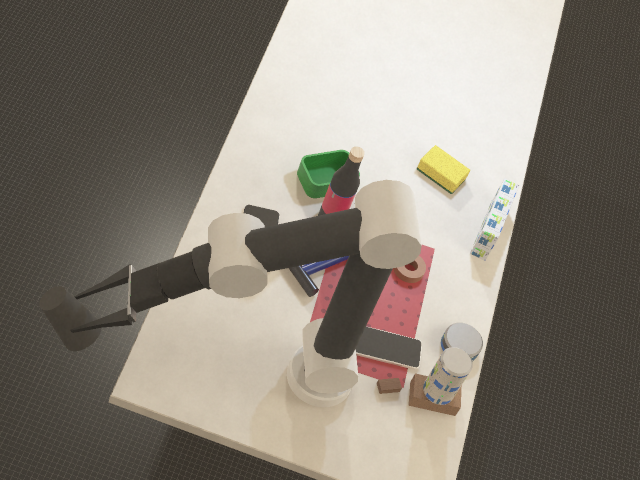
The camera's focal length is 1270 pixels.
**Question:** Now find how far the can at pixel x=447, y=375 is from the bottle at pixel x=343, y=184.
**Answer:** 0.48 metres.

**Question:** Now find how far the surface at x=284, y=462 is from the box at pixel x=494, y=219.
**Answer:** 0.75 metres.

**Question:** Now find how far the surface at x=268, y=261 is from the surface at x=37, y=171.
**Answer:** 1.54 metres.

